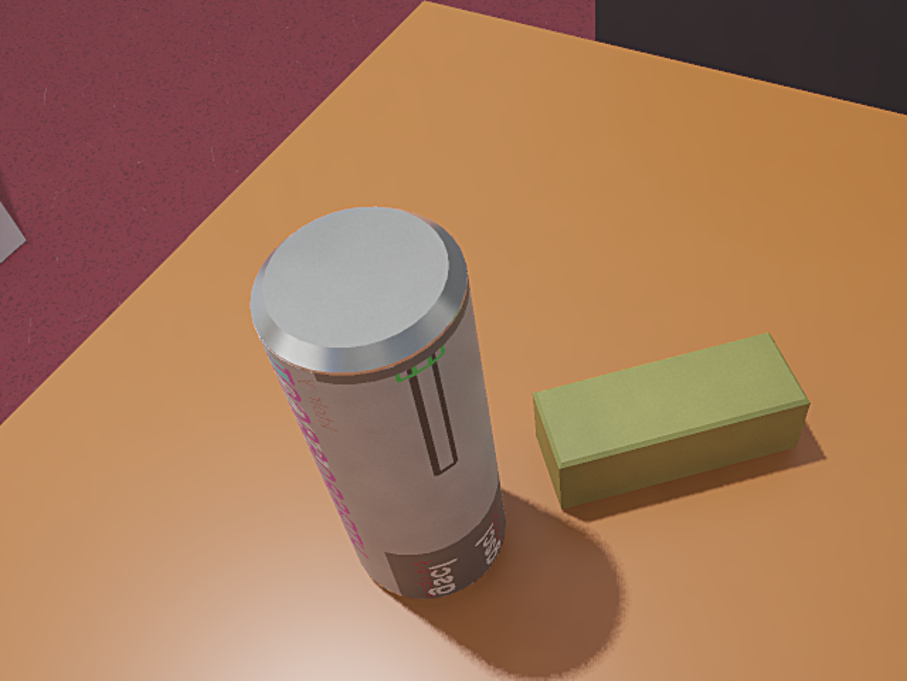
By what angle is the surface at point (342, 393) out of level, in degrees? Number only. 90
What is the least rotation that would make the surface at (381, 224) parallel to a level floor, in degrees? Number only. 0
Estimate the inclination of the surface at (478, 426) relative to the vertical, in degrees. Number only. 0
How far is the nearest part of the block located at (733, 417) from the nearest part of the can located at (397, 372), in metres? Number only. 0.02
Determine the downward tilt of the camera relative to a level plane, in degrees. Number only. 51
